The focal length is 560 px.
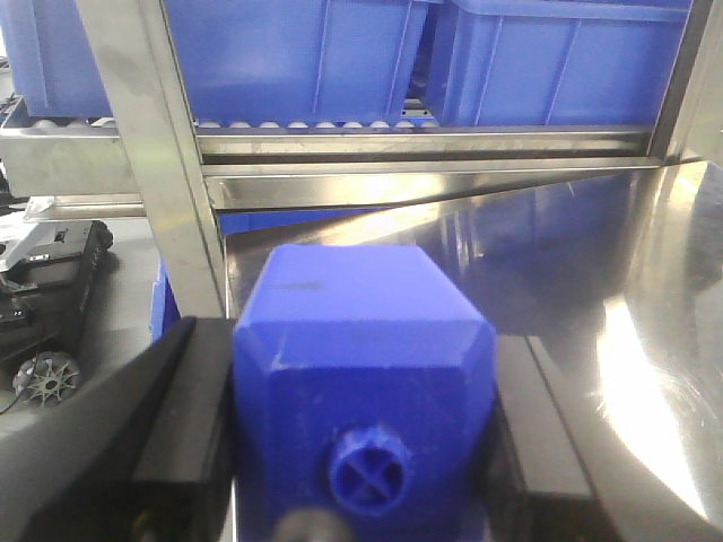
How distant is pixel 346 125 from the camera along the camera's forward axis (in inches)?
26.89

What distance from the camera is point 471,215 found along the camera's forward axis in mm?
633

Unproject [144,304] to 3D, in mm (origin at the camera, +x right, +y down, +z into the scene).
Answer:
(-620, 179, 1707)

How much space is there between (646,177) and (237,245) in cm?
50.0

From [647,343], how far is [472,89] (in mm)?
348

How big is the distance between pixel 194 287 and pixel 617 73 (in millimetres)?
571

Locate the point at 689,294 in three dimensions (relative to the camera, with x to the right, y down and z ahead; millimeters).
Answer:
(314, 45, 514)

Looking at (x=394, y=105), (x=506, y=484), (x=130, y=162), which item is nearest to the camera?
(x=506, y=484)

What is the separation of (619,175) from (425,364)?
70.9 cm

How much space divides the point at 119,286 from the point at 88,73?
4.349 feet

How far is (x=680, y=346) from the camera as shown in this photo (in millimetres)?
464

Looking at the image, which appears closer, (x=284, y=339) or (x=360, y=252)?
(x=284, y=339)

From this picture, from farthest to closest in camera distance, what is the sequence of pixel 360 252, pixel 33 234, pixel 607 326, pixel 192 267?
pixel 33 234 > pixel 192 267 > pixel 607 326 > pixel 360 252

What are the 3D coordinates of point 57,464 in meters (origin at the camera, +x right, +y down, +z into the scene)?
(-0.033, 0.025, 0.063)

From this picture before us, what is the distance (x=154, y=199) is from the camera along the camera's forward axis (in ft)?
1.803

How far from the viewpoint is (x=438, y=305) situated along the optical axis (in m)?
0.092

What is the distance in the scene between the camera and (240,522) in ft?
0.296

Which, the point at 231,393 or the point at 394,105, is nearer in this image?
the point at 231,393

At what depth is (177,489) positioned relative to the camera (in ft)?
0.227

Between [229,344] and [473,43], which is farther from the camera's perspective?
[473,43]

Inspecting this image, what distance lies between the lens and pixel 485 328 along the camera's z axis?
8.6 cm

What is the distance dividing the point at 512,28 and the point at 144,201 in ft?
1.450

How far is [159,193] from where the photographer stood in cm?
54.7
